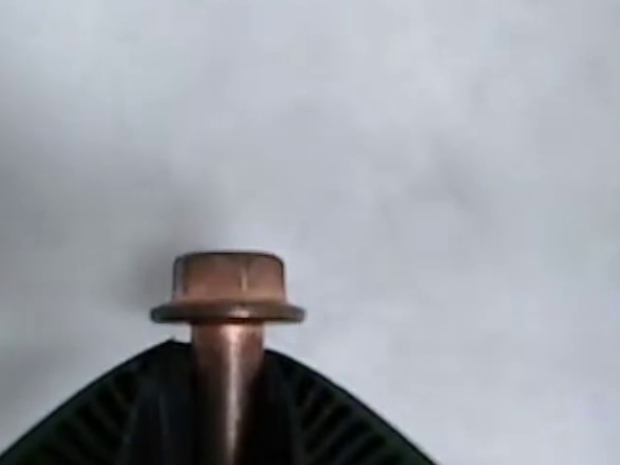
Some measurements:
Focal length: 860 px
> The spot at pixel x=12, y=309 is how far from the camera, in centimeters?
Close to 17.1 centimeters.
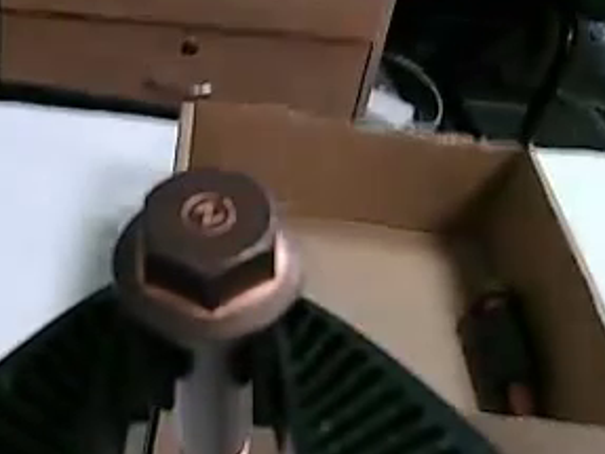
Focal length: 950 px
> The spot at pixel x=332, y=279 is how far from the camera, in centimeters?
Close to 42.8 centimeters.
